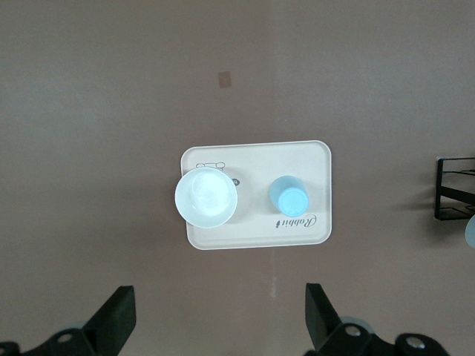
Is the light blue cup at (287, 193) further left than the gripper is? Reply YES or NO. NO
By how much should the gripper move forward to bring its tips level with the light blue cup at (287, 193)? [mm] 353 mm
